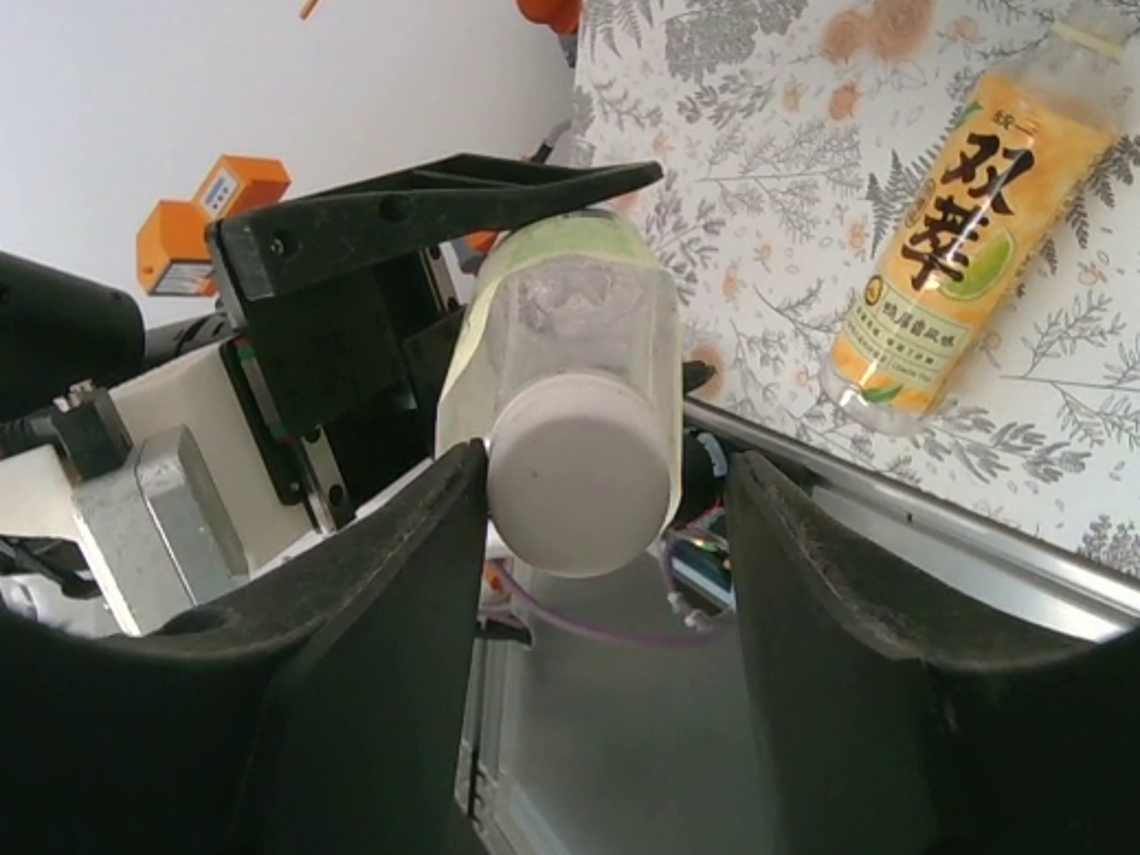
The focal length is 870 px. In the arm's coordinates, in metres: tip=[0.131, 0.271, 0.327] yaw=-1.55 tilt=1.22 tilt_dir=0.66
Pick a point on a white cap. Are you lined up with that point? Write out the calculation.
White cap: pixel (580, 473)
Going straight down, the gripper lands at: (607, 465)
Error right in the image ~ 0.002 m
Error up in the image ~ -0.001 m
Image right, in the arm's axes = (cos(yaw), sin(yaw)) = (cos(-1.55), sin(-1.55)) = (0.021, -1.000)
Image up, in the arm's axes = (-sin(yaw), cos(yaw)) = (1.000, 0.021)
Move = error right * image right + error up * image up = 0.002 * (0.021, -1.000) + (-0.001) * (1.000, 0.021) = (-0.001, -0.002) m
New position = tip + move = (0.131, 0.271) + (-0.001, -0.002) = (0.130, 0.269) m
Distance to move = sqrt((-0.001)**2 + (-0.002)**2) = 0.002 m
Lined up (within 0.02 m)? 0.002 < 0.02, so yes
